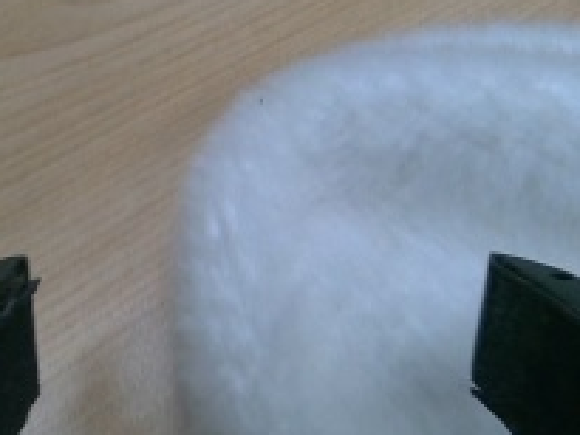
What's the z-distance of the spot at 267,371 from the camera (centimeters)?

13.4 cm

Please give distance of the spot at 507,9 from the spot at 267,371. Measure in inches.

4.6 in

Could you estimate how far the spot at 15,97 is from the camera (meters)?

0.151 m

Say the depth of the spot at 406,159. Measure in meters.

0.158 m

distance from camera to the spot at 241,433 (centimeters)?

12.9 cm

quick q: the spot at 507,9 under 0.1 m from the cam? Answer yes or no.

no

